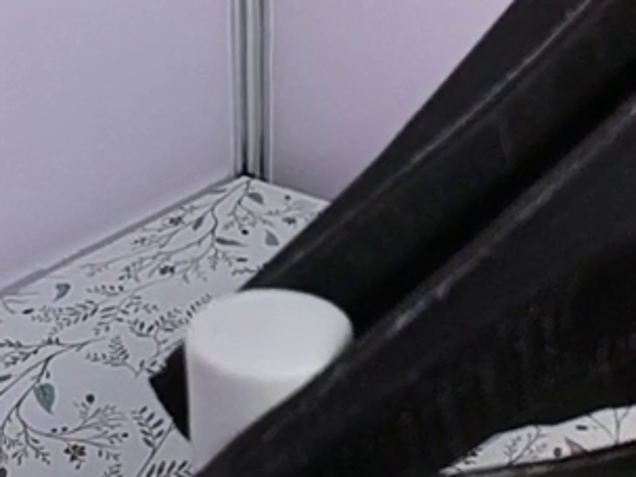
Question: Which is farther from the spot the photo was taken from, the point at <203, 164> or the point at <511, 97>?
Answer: the point at <203, 164>

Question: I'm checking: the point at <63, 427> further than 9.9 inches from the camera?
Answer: yes

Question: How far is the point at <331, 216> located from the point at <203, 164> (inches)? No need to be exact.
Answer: 28 inches

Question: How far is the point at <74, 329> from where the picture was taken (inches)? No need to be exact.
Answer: 20 inches

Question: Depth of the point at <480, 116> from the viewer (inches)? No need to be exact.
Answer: 3 inches

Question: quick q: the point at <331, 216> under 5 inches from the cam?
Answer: yes

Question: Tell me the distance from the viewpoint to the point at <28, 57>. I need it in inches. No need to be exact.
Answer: 21 inches

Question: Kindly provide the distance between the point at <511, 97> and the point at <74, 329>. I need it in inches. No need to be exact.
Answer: 20 inches

